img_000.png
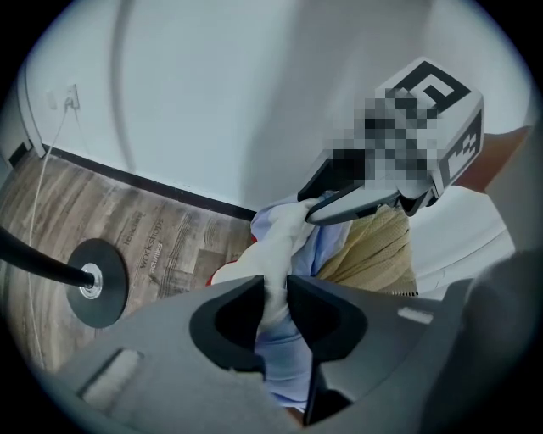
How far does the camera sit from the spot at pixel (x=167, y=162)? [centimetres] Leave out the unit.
30.7

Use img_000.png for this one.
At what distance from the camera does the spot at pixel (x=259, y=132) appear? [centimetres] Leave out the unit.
26.3

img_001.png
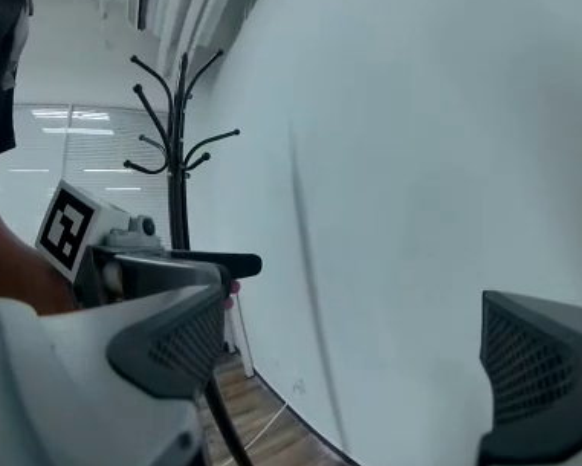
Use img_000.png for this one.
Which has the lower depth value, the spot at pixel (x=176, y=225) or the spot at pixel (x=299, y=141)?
spot at pixel (x=299, y=141)

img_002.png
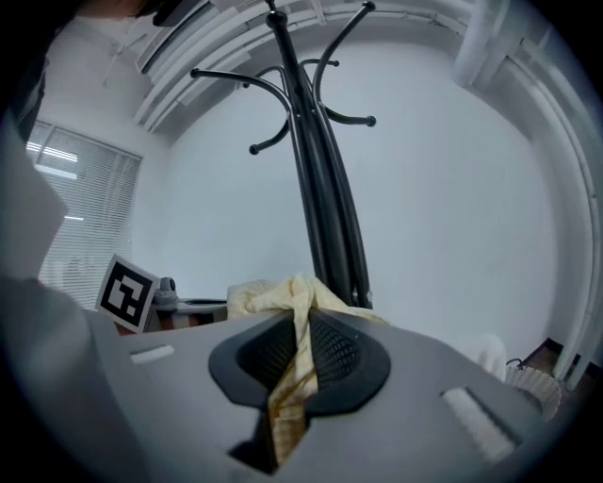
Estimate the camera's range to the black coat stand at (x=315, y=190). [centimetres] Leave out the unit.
13.8

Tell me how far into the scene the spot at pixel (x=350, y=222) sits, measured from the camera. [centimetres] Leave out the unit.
13.2

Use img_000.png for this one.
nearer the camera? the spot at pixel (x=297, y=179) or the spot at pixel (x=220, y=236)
spot at pixel (x=297, y=179)

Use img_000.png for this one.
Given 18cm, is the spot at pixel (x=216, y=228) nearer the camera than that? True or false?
False.

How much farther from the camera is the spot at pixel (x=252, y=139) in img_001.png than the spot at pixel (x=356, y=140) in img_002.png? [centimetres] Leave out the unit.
68.1

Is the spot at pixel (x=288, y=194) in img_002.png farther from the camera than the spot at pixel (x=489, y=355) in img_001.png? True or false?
True.

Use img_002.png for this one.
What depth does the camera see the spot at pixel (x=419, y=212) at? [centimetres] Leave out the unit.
44.5

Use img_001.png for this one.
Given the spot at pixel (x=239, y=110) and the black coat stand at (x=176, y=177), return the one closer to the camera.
black coat stand at (x=176, y=177)

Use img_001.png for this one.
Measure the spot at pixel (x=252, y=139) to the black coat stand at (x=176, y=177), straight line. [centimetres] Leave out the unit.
67.3

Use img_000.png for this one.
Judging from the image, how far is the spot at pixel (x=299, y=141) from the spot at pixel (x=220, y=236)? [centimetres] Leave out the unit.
40.2

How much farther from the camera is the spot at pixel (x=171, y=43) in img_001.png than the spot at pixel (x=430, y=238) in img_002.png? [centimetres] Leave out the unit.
113.7

